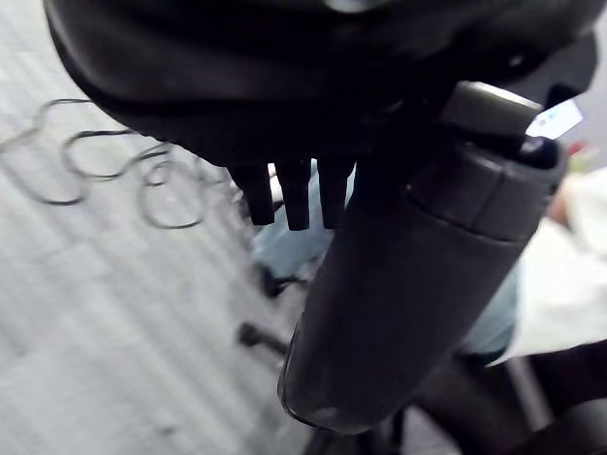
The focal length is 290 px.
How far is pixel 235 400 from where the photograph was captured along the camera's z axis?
2.172 feet

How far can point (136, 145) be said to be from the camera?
835 mm

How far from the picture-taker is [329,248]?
6.7 cm

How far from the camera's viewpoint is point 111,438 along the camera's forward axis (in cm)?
49.0

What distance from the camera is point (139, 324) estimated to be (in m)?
0.612

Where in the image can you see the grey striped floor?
[83, 318]

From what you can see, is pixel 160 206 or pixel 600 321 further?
pixel 160 206

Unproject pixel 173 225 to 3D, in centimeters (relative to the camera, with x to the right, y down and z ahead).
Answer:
(-33.9, -0.3, 78.5)

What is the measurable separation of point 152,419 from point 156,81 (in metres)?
0.672

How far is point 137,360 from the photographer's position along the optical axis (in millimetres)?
577

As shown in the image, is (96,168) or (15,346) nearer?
(15,346)

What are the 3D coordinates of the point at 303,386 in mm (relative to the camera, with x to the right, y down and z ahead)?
(0, 41, 74)

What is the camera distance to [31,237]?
561mm

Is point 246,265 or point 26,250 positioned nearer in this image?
point 26,250

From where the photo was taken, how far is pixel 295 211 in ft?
0.495

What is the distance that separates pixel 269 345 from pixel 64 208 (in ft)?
1.850

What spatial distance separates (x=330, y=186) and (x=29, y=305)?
2.070ft
